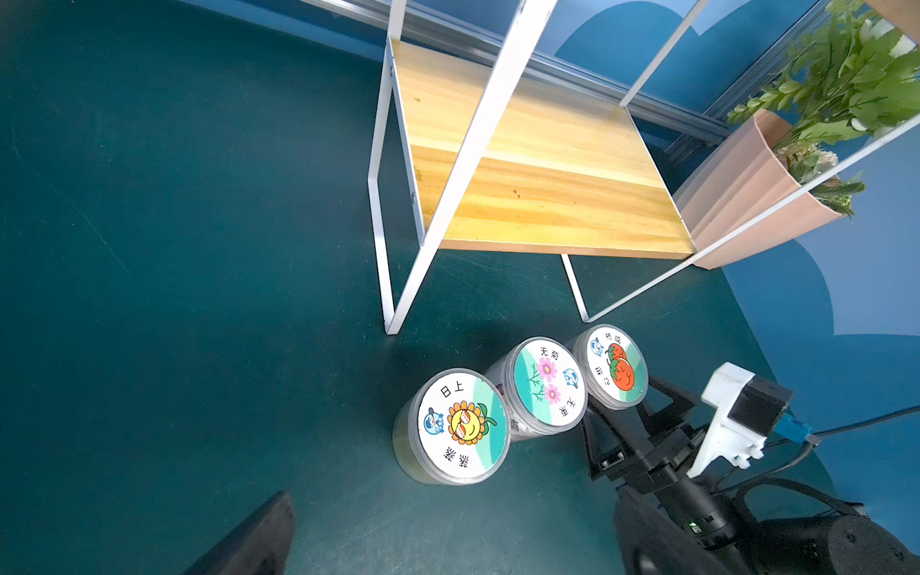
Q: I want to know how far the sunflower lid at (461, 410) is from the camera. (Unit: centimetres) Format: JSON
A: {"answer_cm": 24.8}
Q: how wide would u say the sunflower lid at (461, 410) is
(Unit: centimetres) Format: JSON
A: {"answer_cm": 7.3}
